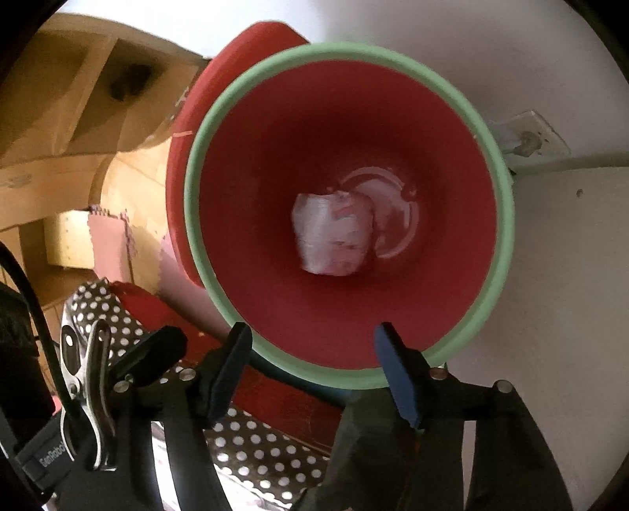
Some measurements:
What is the true 3D distance from pixel (282, 84) to pixel (357, 75)? They're about 5.5 cm apart.
How much more remote from the camera is pixel (350, 319) than pixel (282, 84)? Close to 9.2 cm.
Is pixel (249, 287) at a shallower depth than pixel (357, 75)? Answer yes or no. No
Order pixel (294, 123) and pixel (377, 375) by distance to the camera: which is closest? The closer one is pixel (377, 375).
